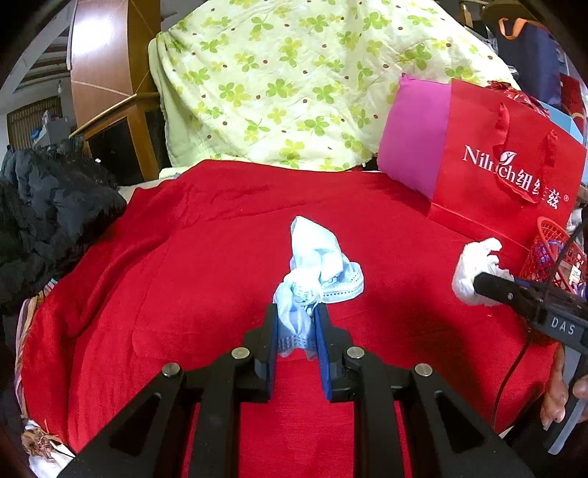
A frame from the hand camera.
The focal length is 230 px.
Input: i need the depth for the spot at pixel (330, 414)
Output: 19.7 centimeters
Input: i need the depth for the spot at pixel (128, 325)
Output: 29.7 centimeters
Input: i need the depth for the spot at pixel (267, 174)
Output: 65.6 centimeters
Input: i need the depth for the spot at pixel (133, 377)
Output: 22.6 centimeters
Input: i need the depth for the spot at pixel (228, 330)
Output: 29.5 centimeters
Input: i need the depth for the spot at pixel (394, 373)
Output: 6.9 centimeters
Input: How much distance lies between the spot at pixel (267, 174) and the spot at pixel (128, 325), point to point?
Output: 54.8 centimeters
